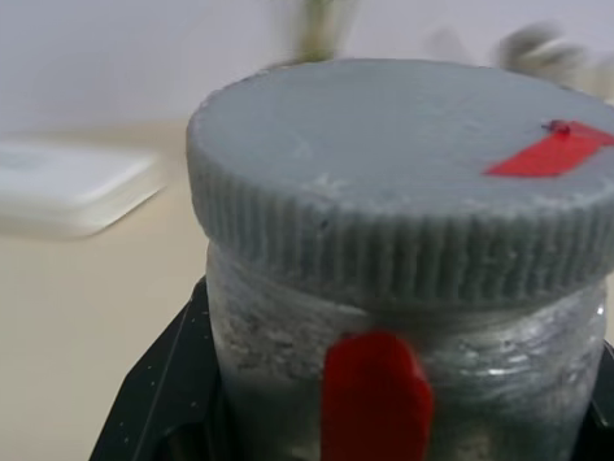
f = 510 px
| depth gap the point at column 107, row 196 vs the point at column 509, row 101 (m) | 0.28 |
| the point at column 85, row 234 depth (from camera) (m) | 0.34 |
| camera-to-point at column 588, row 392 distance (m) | 0.06 |
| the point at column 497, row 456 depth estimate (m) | 0.05 |
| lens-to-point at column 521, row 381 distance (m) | 0.05 |
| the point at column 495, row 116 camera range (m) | 0.06 |
